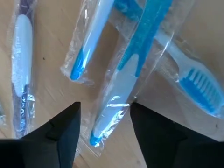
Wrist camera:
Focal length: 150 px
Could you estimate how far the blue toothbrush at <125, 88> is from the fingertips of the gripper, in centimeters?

The gap is 2.3cm.

